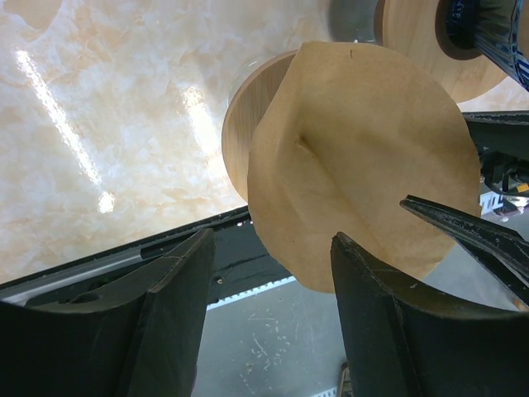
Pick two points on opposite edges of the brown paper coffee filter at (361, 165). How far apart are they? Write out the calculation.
True size: about 10.6 cm
Endpoints: (280, 263), (433, 79)
Size in pixels = sqrt((433 - 280)^2 + (263 - 79)^2) = 239 px
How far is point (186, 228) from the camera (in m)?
0.399
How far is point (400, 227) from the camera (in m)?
0.166
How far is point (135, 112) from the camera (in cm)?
31.7
